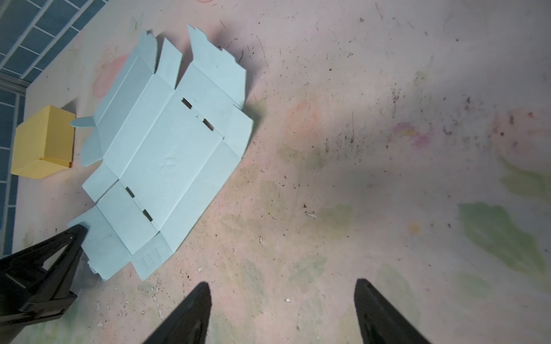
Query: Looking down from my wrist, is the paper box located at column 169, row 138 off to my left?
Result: yes
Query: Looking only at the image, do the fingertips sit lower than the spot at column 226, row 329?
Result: no
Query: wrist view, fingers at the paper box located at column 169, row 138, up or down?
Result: up
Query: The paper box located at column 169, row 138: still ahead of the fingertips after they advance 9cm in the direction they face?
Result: yes
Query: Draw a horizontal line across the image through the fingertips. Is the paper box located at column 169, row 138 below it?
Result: no
